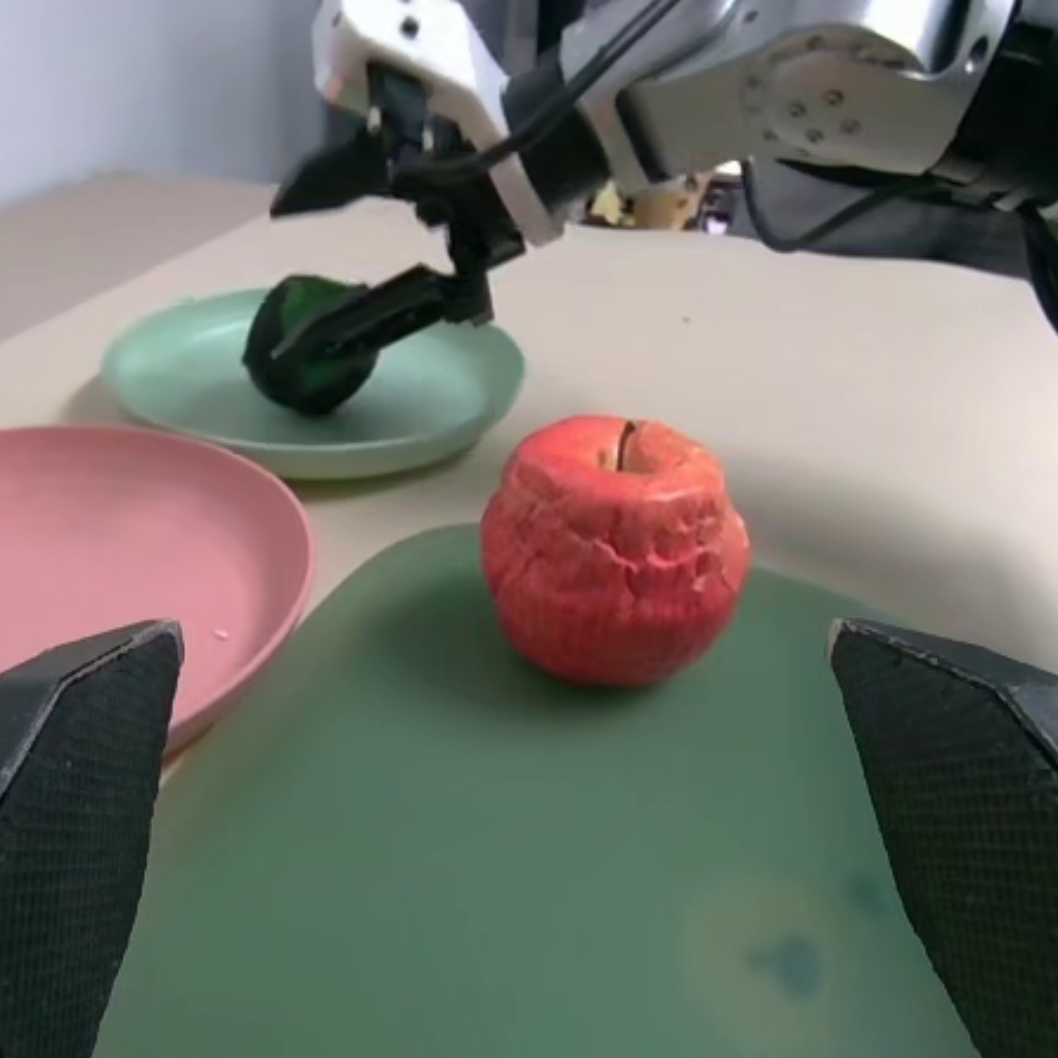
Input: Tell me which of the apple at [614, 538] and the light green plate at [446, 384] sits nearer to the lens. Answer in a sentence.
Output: Comparing the apple at [614, 538] and the light green plate at [446, 384], the smaller distance from the camera belongs to the apple.
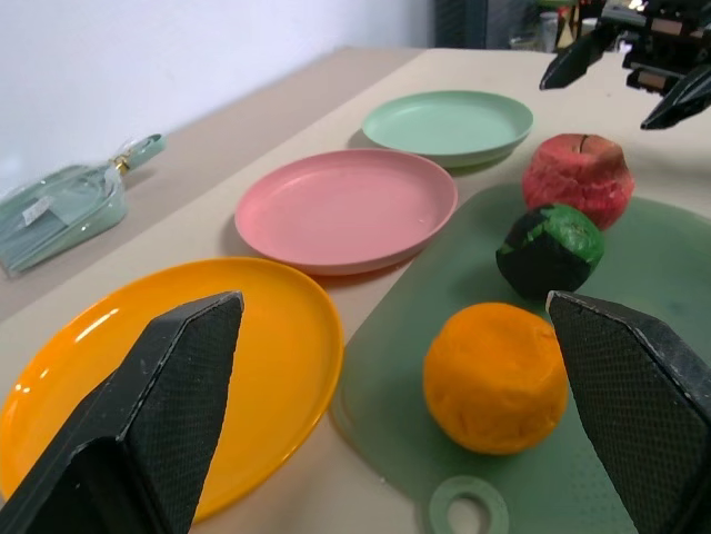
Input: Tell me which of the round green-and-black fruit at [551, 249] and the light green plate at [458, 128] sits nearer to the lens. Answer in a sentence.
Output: Comparing the round green-and-black fruit at [551, 249] and the light green plate at [458, 128], the smaller distance from the camera belongs to the round green-and-black fruit.
